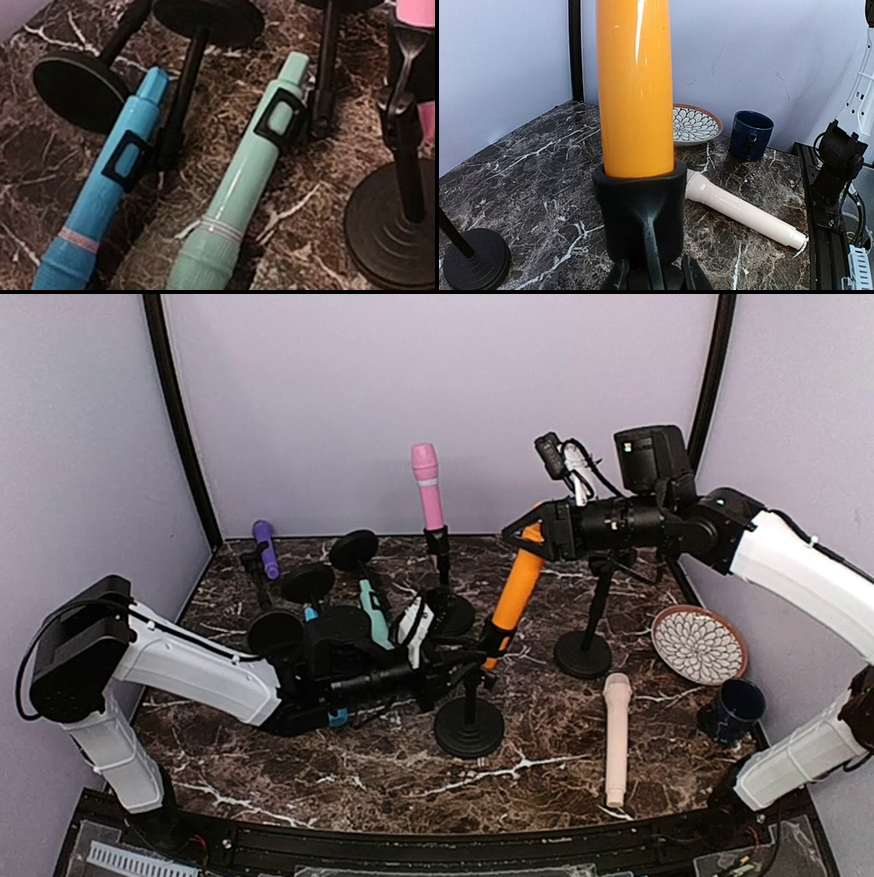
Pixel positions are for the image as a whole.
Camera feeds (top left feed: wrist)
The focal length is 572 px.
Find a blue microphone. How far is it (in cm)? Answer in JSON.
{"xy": [103, 197], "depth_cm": 47.8}
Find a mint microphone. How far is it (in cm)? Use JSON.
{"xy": [241, 189], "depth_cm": 44.0}
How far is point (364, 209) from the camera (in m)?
0.418
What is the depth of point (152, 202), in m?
0.513
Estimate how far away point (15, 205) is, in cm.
56.9
